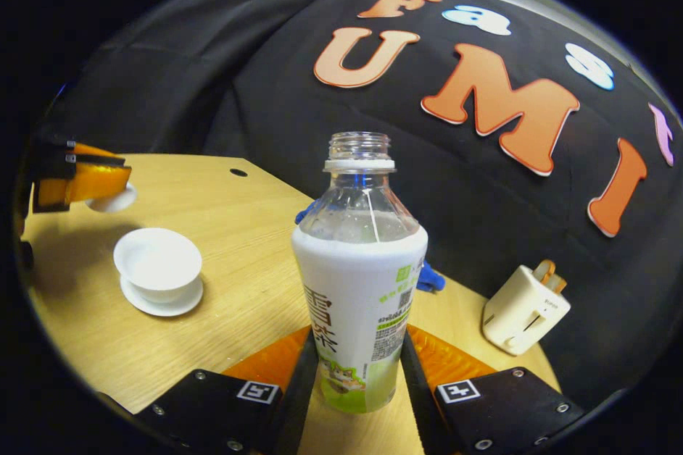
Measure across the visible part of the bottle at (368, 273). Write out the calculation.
True span ≈ 5.2 cm
Endpoints: (295, 257), (416, 284)
Apparent span = sqrt((416 - 295)^2 + (284 - 257)^2) = 124 px
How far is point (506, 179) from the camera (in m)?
0.43
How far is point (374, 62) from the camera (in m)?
0.49
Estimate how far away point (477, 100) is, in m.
0.42
